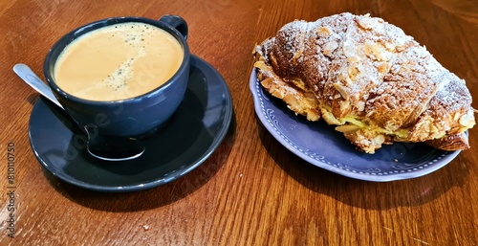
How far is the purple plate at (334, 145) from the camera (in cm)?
20.4
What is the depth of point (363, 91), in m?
0.200
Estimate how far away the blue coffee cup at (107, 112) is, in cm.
18.4
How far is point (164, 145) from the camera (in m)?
0.199
